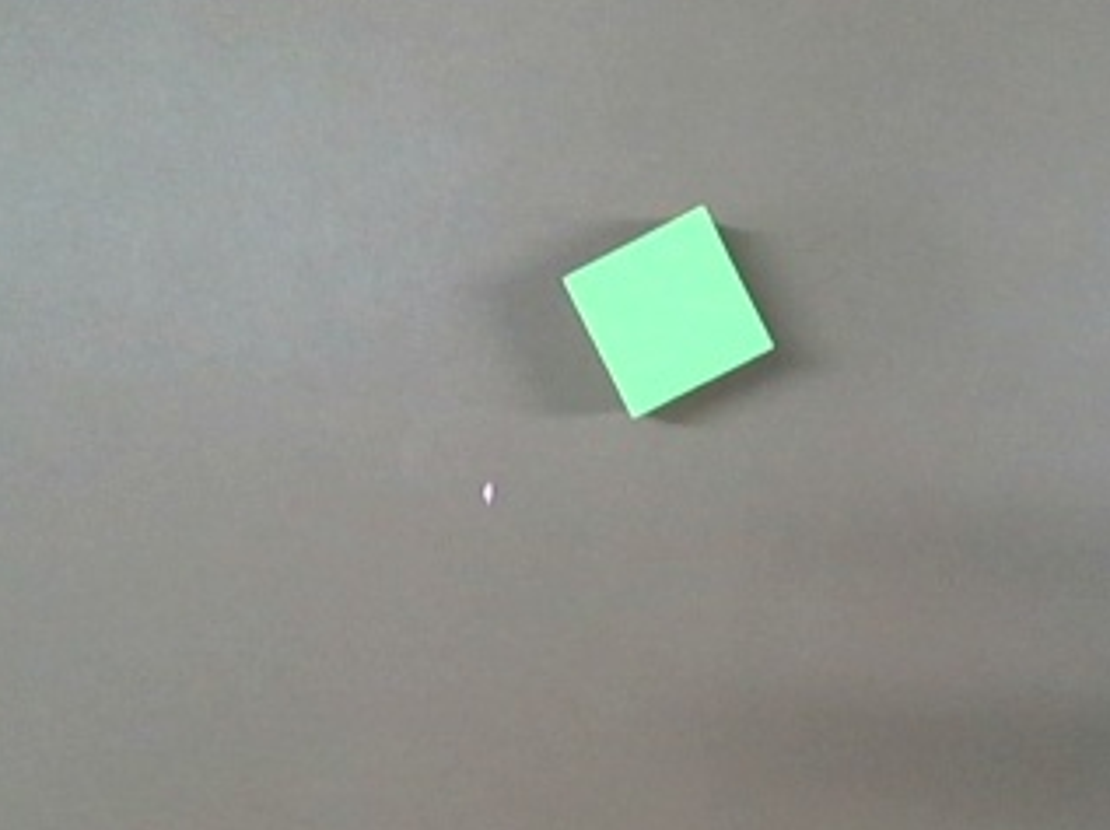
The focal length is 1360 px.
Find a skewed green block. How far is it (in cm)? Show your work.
Position in the image: (670, 313)
Opposite edges: (631, 238), (706, 388)
Size in pixels = √((706 - 631)² + (388 - 238)²) = 168 px
Physical size ≈ 6.4 cm
Depth = focal length × physical size / size in pixels = 1360 × 6.4 / 168 = 51.8 cm
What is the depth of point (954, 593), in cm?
59.6
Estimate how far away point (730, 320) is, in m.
0.520
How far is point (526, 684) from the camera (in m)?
0.599
